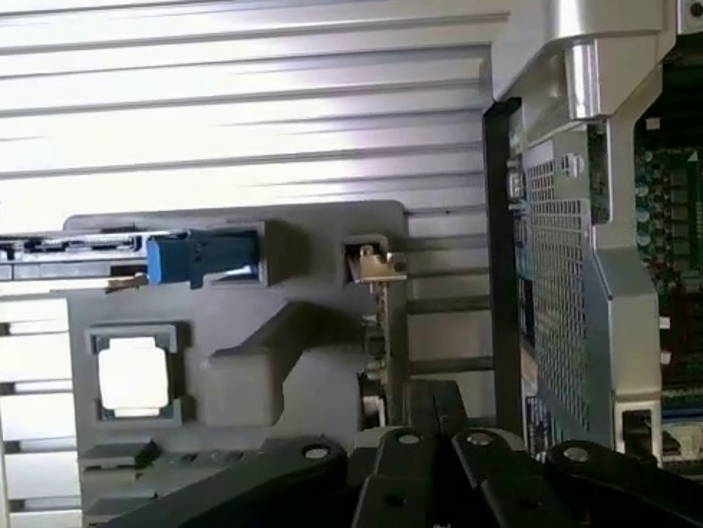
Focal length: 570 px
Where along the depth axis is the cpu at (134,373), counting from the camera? 36 cm
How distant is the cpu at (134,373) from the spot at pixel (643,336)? 29 cm
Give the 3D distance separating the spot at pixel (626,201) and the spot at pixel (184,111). 27 cm
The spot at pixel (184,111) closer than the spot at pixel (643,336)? No
